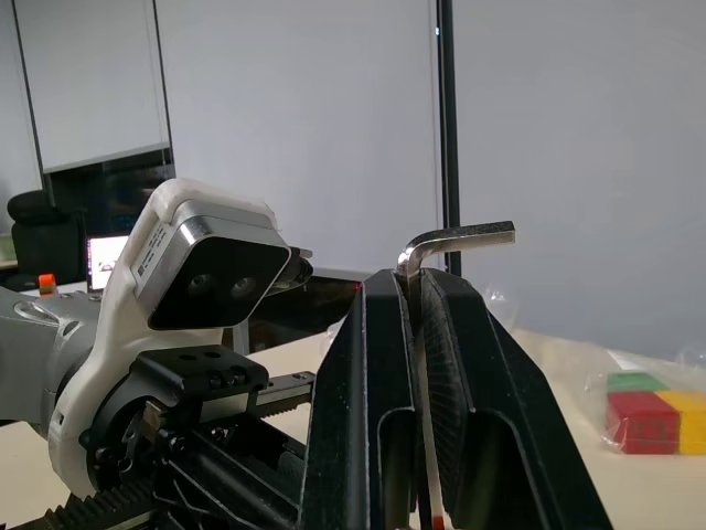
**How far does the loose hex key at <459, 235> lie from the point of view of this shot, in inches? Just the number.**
3.7

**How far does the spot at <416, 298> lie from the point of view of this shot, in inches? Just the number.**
3.6

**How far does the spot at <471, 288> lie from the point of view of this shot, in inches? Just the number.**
3.2

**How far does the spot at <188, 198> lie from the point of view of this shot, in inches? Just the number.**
5.0

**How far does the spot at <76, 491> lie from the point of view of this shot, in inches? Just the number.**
5.2

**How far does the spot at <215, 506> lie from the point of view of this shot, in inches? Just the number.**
4.1

